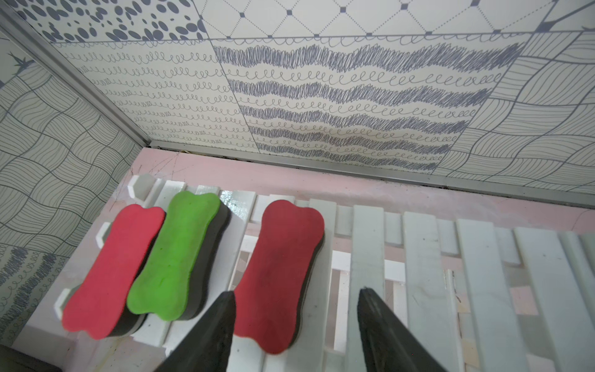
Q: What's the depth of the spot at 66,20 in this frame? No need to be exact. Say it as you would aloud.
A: Thirty-seven centimetres
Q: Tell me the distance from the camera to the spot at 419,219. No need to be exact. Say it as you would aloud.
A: Thirteen centimetres
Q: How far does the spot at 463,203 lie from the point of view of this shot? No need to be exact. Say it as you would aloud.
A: Forty-one centimetres
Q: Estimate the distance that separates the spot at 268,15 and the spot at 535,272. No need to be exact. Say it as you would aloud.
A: Thirty-four centimetres
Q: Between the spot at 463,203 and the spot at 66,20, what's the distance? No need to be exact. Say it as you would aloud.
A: Eighty centimetres
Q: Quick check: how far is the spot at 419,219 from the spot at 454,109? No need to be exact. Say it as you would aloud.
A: Twenty-eight centimetres
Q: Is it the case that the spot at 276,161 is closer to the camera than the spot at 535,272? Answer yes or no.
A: No
